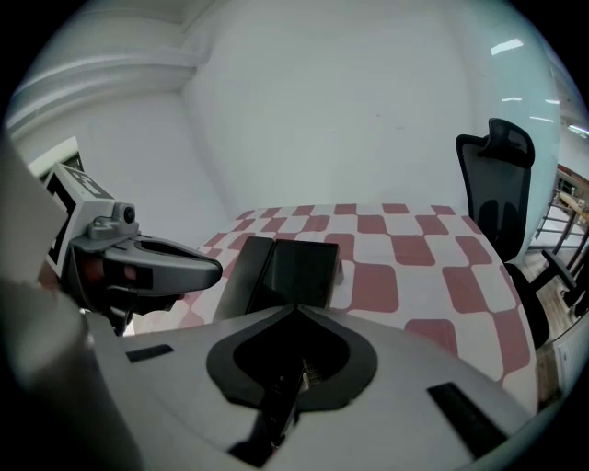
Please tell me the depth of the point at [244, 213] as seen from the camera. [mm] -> 598
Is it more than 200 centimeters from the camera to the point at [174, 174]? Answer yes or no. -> No
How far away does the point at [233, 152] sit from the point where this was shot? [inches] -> 40.2
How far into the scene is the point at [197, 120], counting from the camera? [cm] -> 91.4
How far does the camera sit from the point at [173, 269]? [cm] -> 8.3
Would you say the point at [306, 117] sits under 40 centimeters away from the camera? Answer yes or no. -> No
